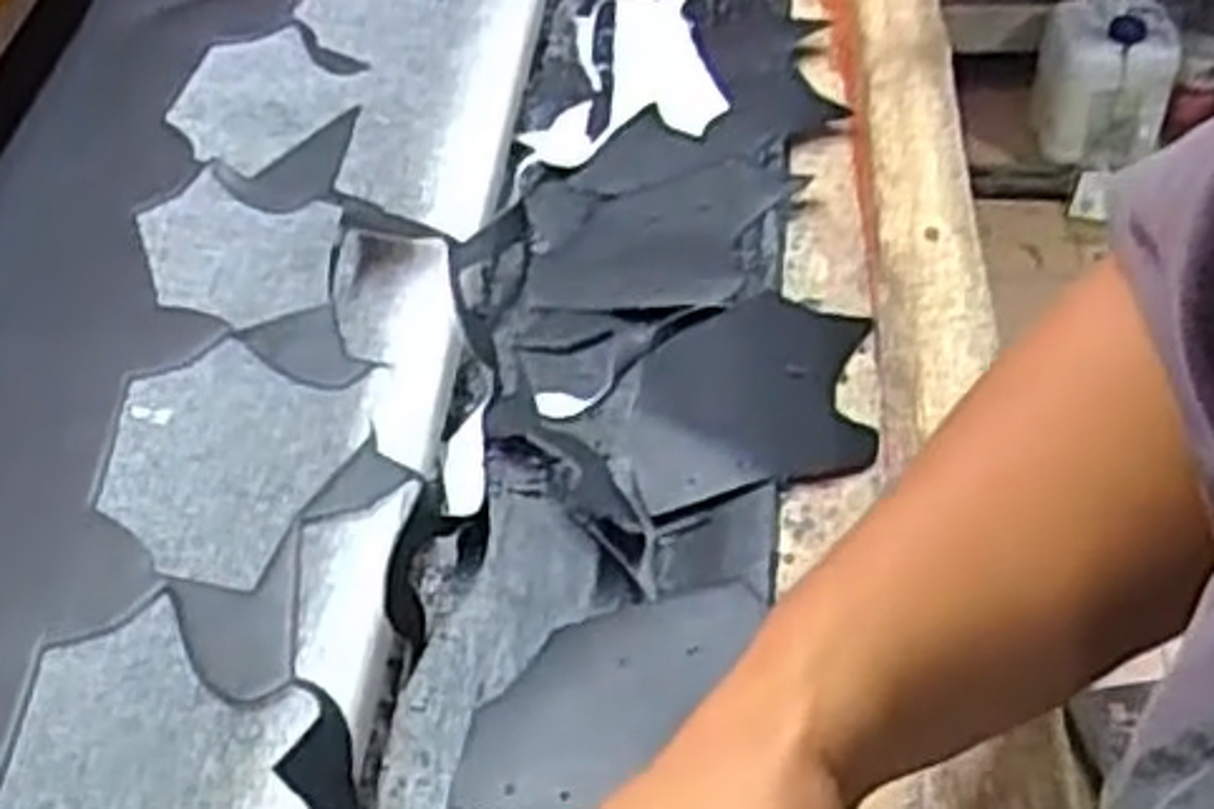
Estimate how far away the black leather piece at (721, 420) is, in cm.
63.0
